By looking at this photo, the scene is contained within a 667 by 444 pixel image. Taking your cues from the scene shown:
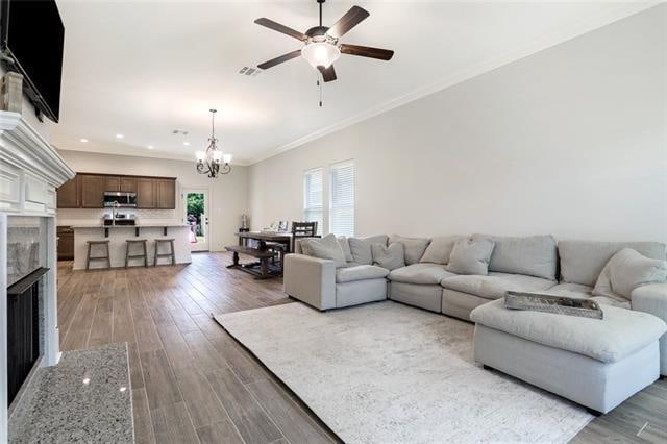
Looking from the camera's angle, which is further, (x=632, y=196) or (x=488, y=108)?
(x=488, y=108)

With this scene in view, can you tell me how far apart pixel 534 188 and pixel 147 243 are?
7656mm

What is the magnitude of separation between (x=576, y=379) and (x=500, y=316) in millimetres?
519

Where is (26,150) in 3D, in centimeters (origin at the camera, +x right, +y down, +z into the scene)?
(-140, -33, 148)

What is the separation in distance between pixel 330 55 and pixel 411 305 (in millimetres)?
2953

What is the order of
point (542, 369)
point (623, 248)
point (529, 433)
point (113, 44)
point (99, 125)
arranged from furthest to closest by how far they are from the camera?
point (99, 125) > point (113, 44) > point (623, 248) > point (542, 369) > point (529, 433)

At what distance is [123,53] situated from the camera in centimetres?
362

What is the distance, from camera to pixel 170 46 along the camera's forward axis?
3.45 metres

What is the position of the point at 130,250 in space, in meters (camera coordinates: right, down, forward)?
(-4.62, 0.65, 7.38)

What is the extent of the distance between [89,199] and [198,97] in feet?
18.4

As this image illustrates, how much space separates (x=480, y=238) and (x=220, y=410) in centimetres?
319

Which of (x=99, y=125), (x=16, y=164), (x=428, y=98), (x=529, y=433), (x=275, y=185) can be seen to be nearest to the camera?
(x=16, y=164)

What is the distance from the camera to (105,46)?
11.3 ft

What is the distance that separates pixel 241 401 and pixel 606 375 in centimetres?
213

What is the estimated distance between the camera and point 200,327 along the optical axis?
132 inches

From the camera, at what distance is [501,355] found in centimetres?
228

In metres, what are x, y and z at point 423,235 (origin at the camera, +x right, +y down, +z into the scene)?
(1.34, 0.19, 4.81)

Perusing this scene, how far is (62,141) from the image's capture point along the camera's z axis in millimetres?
7785

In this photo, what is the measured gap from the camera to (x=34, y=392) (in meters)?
1.93

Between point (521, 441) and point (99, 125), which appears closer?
point (521, 441)

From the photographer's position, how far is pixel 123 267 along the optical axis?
7.18m

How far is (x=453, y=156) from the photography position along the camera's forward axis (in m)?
4.40

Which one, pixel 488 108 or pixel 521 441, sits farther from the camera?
pixel 488 108
